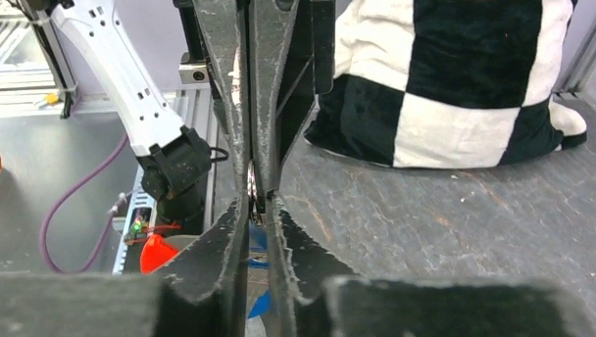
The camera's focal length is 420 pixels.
**Question:** What is the depth value of the spot at (374, 68)? Give it in cm.
**Answer:** 63 centimeters

**Question:** Distance from camera: which is greater, the spot at (362, 242) or the spot at (202, 268)?
**Answer:** the spot at (362, 242)

**Question:** The spot at (120, 210) — depth? Give it in cm.
**Answer:** 62 centimeters

**Question:** Compute the depth of the spot at (554, 15) in camera coordinates. Give it in cm.
**Answer:** 55 centimeters

